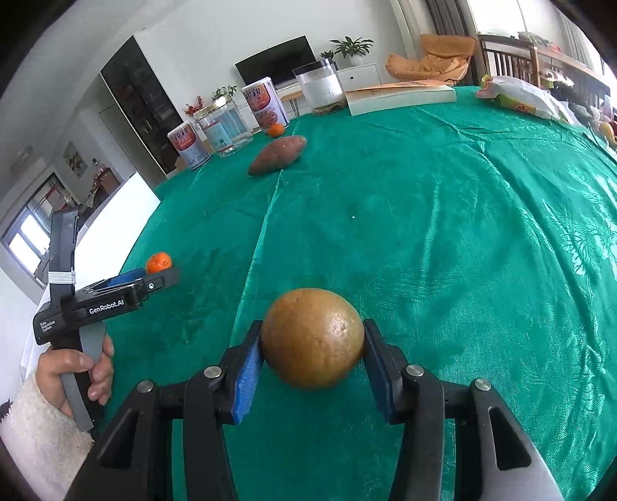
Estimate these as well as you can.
Input: Determine the physical width of the brownish-green round fruit at (312, 337). [m]
Output: 0.046
Input: Please tell me the depth of the orange at (159, 262) as seen from the camera. [m]
Output: 0.230
